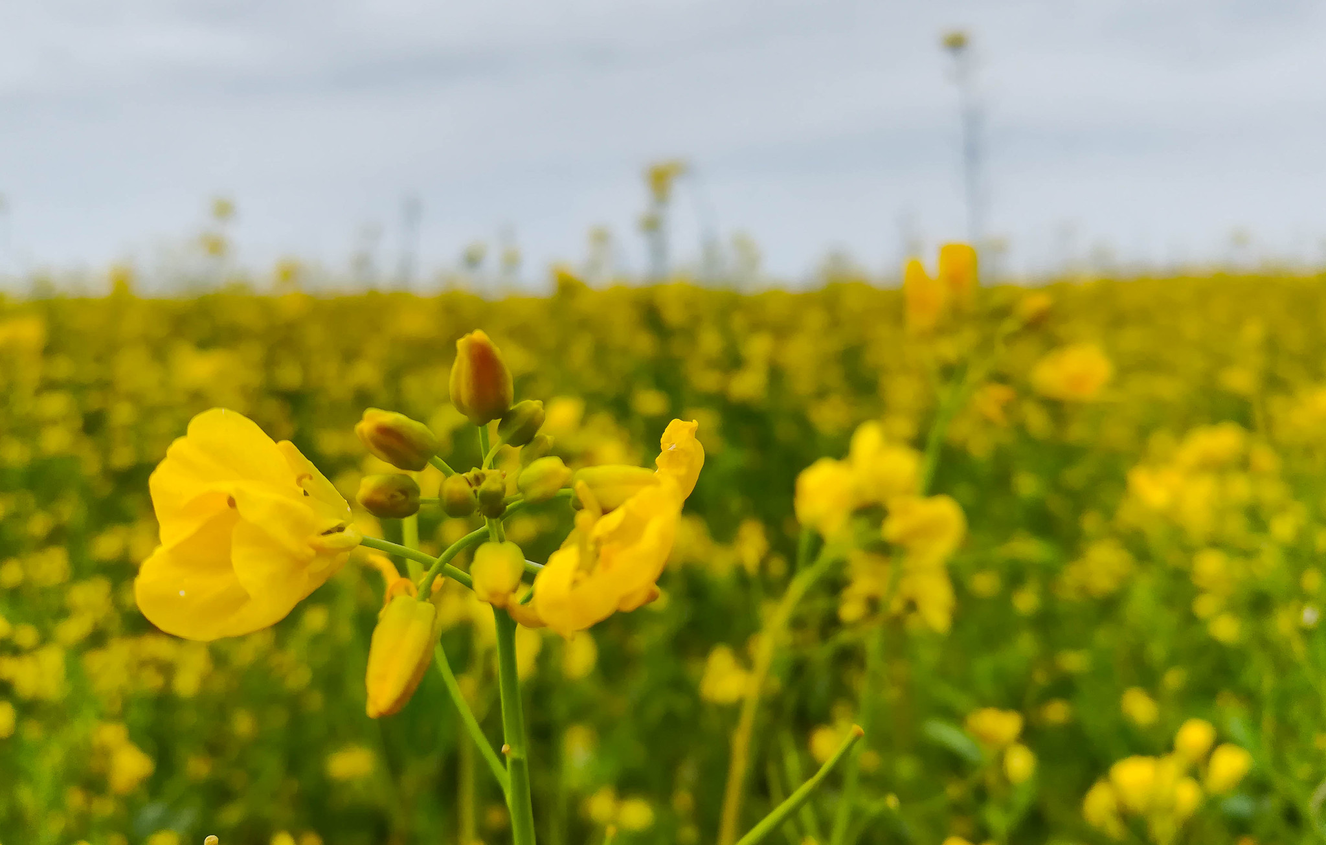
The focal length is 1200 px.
Q: From where this photo was taken, how far away is the yellow rapeseed flower at <237, 531>? Reply in plain English.
A: In this image, the depth of the yellow rapeseed flower at <237, 531> is roughly 9 cm.
Q: How far into the scene is the cluster of buds, counting from the camera? Reply in plain English.
A: Along the camera's viewing axis, the cluster of buds is 9 cm out.
Q: If I drew a straight line from the yellow petal at <212, 469> to the cluster of buds at <458, 502>, how long would it be? Reply in plain English.
A: The straight-line distance between the yellow petal at <212, 469> and the cluster of buds at <458, 502> is 2 cm.
Q: From end to end, how long is the cluster of buds? Reply in plain English.
A: The real-world length of the cluster of buds comes to approximately 3 cm.
Q: How far apart are the green flower bud at <480, 379> and the flower bud at <399, 653> in real space, point to point? Reply in plain English.
A: As the crow flies, the green flower bud at <480, 379> to the flower bud at <399, 653> is 2 cm.
